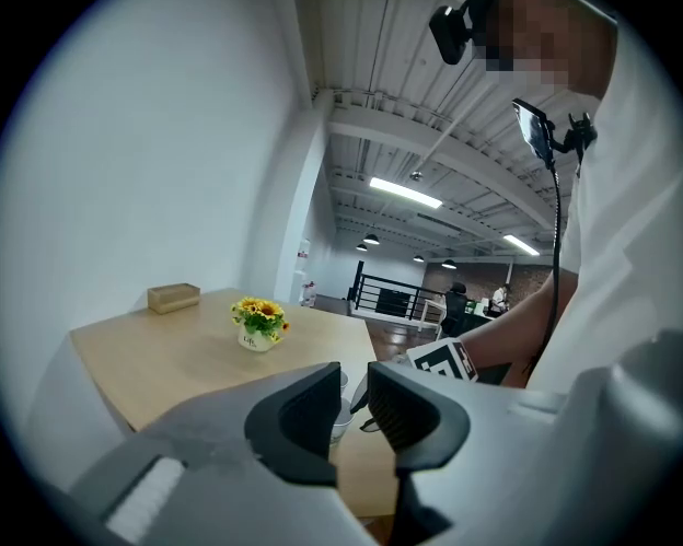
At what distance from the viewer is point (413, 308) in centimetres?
341.8

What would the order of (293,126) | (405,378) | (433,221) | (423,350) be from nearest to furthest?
(405,378)
(423,350)
(293,126)
(433,221)

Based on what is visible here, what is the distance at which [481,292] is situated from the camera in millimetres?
3309

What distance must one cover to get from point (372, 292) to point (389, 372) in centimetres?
350.3

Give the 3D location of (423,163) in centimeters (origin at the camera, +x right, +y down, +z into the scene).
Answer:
(88.8, -121.4, 151.9)

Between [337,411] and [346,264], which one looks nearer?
[337,411]

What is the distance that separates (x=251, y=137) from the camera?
76.9 cm

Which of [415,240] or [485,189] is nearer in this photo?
[485,189]

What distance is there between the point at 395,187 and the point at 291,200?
137.1 centimetres

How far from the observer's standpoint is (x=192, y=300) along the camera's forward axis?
1.891 feet

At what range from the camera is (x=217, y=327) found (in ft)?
1.621

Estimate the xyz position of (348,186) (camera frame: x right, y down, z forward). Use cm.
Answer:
(12.9, -164.5, 293.4)

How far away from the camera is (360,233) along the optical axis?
367.5 centimetres

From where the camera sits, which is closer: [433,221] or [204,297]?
[204,297]

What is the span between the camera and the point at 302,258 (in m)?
1.960

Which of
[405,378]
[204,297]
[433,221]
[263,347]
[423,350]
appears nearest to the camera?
[405,378]

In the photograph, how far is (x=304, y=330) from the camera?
0.680 m

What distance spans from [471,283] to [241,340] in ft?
15.626

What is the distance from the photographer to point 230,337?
468 mm

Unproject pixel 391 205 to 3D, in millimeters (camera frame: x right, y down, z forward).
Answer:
(1002, -1382, 3137)

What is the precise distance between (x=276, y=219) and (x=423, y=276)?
3.612 meters

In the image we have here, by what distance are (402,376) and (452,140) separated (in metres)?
2.203

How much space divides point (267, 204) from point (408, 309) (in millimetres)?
3327
